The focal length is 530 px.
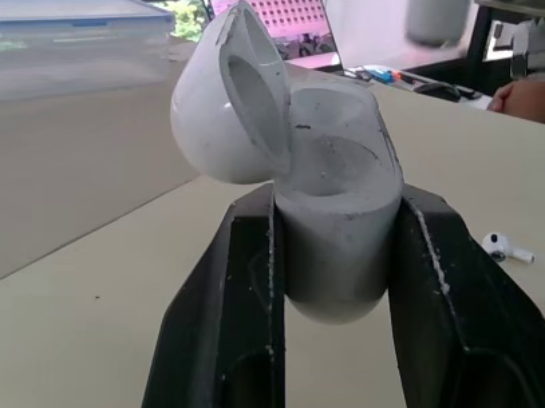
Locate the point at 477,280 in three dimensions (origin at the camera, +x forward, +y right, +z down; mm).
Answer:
(67, 26, 10)

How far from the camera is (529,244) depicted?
1.042ft

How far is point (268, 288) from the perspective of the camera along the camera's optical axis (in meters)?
0.066

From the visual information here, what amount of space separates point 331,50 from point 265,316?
3.656 feet

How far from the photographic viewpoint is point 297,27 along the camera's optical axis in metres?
1.072

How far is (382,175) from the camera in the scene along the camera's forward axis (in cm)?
8.3

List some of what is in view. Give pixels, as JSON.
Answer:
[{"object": "beige table", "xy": [23, 383]}]

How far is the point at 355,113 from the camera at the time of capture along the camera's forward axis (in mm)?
99

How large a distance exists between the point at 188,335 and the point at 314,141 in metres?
0.040

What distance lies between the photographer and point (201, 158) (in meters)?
0.072

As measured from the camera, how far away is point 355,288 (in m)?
0.085

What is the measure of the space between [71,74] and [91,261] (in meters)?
0.268

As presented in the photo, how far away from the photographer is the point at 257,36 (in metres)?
0.093

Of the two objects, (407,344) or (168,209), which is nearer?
(407,344)

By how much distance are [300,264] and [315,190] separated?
0.49 inches

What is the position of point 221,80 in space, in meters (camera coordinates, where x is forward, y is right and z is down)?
(0.066, -0.006, -0.016)

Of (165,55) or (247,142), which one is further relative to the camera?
(165,55)

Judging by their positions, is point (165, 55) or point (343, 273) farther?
point (165, 55)
